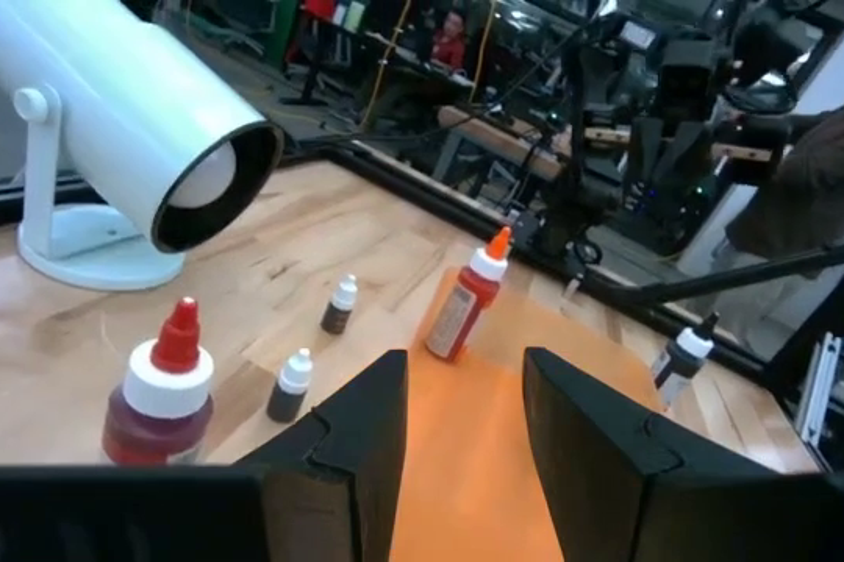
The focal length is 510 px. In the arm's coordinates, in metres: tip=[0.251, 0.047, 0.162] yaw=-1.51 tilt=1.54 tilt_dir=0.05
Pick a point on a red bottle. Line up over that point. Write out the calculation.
Red bottle: pixel (158, 416)
Where the gripper would land: below the picture
Offset right in the picture ≈ -0.072 m
Offset up in the picture ≈ 0.045 m
Picture right, in the arm's axes = (cos(yaw), sin(yaw)) = (cos(-1.51), sin(-1.51)) = (0.061, -0.998)
Picture up, in the arm's axes = (-sin(yaw), cos(yaw)) = (0.998, 0.061)
Move = offset right × picture right + offset up × picture up = -0.072 × (0.061, -0.998) + 0.045 × (0.998, 0.061) = (0.041, 0.075) m
Goal = tip + move = (0.251, 0.047) + (0.041, 0.075) = (0.292, 0.122) m
Length of the move = √(0.041² + 0.075²) = 0.085 m
Lined up before the move (within 0.02 m)? 0.085 ≥ 0.02, so no
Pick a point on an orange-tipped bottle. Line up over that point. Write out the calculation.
Orange-tipped bottle: pixel (477, 286)
Where the gripper would land: below the picture
Offset right in the picture ≈ 0.064 m
Offset up in the picture ≈ 0.272 m
Picture right, in the arm's axes = (cos(yaw), sin(yaw)) = (cos(-1.51), sin(-1.51)) = (0.061, -0.998)
Picture up, in the arm's axes = (-sin(yaw), cos(yaw)) = (0.998, 0.061)
Move = offset right × picture right + offset up × picture up = 0.064 × (0.061, -0.998) + 0.272 × (0.998, 0.061) = (0.275, -0.047) m
Goal = tip + move = (0.251, 0.047) + (0.275, -0.047) = (0.526, 0.000) m
Length of the move = √(0.275² + (-0.047)²) = 0.279 m
Lined up before the move (within 0.02 m)? 0.279 ≥ 0.02, so no
